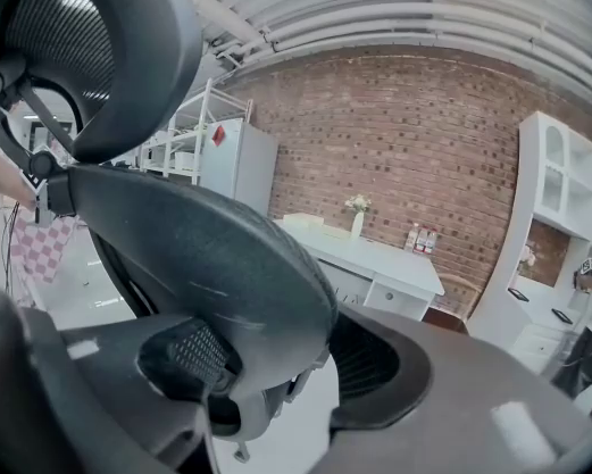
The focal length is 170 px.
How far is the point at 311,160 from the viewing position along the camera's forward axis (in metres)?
1.559

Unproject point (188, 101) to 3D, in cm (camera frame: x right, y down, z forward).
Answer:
(-126.9, -159.3, 145.1)

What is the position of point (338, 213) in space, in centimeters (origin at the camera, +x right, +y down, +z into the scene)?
(38.2, -21.3, 152.9)

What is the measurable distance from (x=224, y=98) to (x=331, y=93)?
114.4 cm

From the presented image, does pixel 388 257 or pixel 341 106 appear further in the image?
pixel 341 106

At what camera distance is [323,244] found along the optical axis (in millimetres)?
1094

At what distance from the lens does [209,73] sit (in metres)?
1.752

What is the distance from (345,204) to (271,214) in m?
0.898

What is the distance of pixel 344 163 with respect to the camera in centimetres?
140.8

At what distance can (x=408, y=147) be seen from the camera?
3.683ft

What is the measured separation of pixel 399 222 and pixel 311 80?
5.358 feet

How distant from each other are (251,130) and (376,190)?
1.167m

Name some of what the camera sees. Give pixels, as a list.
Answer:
- backrest (216,266)

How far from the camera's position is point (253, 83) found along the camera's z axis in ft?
5.653

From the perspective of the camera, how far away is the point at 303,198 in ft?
5.499

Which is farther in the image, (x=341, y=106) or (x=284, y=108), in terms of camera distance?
(x=284, y=108)

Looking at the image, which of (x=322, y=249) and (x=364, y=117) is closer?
(x=322, y=249)

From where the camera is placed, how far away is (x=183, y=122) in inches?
84.01
